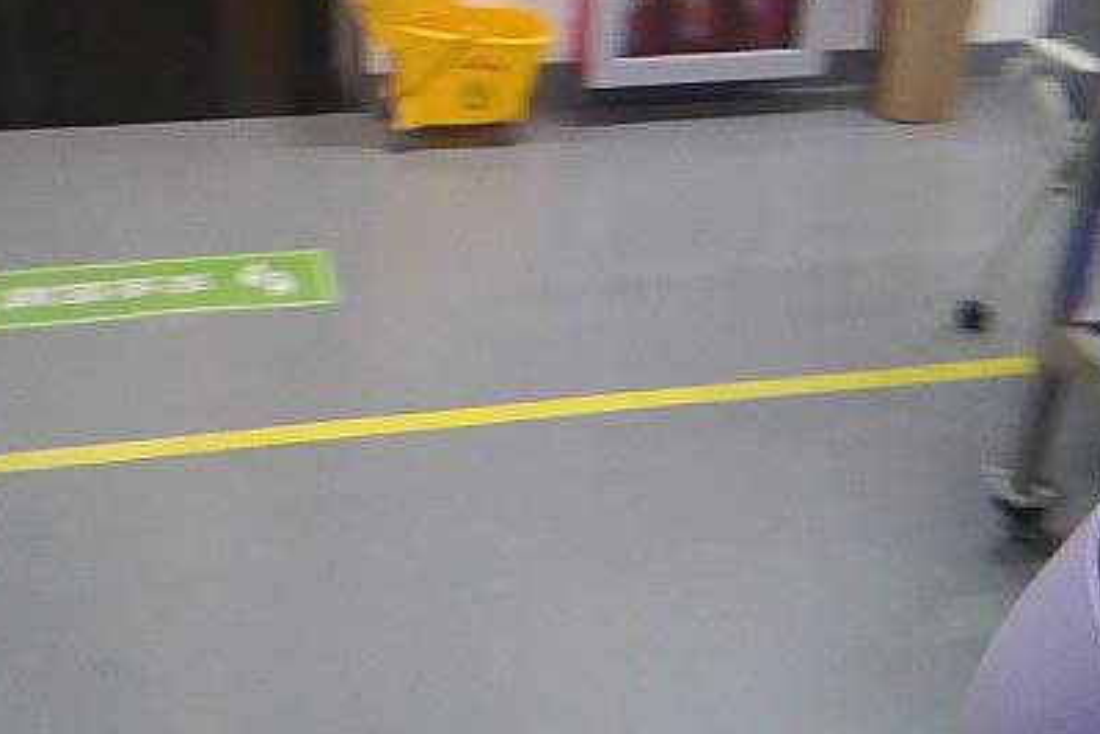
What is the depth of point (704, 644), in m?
1.93
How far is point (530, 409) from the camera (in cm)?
248.3
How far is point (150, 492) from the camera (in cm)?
222.6
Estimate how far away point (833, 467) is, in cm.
234.6
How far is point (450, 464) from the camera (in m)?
2.28
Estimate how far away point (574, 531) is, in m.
2.12
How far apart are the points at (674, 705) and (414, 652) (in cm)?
36.0
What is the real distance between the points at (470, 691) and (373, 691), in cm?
13.1
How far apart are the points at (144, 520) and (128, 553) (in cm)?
5.9
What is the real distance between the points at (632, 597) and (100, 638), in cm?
77.7
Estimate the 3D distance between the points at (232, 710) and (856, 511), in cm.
104.8
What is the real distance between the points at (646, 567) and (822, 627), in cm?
27.1
